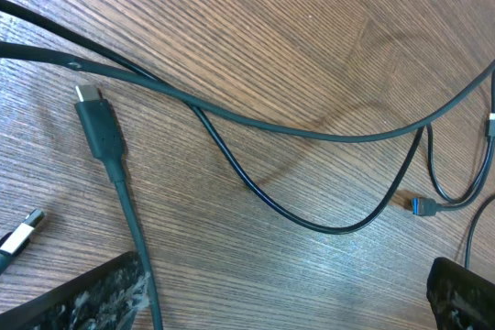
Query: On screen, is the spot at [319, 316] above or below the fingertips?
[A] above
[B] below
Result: B
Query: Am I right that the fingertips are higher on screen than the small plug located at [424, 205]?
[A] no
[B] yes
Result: A
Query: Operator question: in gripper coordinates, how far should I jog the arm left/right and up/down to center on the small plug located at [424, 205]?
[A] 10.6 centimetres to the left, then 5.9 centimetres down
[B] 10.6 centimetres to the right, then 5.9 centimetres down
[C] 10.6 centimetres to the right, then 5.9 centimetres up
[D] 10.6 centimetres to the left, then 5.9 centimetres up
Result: B
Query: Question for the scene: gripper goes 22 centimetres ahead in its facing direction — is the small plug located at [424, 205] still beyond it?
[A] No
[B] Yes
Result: A
